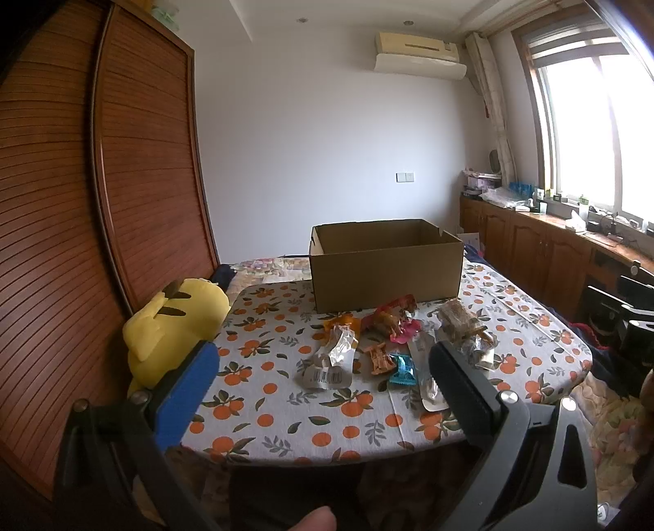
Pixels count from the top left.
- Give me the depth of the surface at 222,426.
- 0.8 feet.
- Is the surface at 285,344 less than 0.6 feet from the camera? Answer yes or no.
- No.
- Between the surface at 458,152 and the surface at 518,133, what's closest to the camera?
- The surface at 518,133.
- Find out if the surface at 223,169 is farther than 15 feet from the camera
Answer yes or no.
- No.
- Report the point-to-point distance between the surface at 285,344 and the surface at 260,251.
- 6.7 feet.
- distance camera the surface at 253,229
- 7.4 feet.
